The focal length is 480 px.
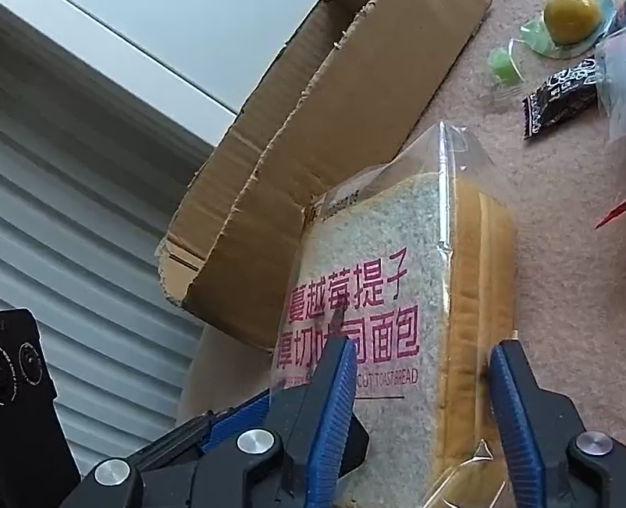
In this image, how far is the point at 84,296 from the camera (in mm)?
509

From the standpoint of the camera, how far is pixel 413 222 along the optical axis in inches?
5.00

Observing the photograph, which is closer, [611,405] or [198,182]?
[611,405]

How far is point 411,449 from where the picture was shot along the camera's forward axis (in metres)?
0.10

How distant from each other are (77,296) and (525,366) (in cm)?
52.0

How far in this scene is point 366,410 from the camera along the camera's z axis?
12.4 centimetres

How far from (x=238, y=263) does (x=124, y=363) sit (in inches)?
14.98

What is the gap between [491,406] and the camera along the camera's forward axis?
107 mm

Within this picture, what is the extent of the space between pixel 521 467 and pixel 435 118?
0.655ft

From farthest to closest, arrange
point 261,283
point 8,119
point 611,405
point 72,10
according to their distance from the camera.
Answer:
point 8,119, point 72,10, point 261,283, point 611,405

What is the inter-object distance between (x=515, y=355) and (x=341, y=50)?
173 millimetres

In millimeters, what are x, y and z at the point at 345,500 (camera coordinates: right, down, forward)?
(6, 68, 121)

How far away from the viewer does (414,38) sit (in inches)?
9.20

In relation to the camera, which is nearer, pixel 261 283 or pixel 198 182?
pixel 261 283

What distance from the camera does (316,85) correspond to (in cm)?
21.8

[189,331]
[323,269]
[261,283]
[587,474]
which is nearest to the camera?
[587,474]

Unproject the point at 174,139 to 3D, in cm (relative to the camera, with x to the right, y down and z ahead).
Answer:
(-13.9, -10.9, 45.1)

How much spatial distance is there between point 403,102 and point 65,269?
1.410 ft

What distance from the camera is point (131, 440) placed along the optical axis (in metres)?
0.53

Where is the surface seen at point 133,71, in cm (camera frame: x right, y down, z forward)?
(-16.6, -15.5, 38.4)

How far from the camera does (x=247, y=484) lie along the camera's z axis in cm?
7.3

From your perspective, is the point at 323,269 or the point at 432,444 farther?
the point at 323,269

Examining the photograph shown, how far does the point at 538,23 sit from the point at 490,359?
17.8 cm
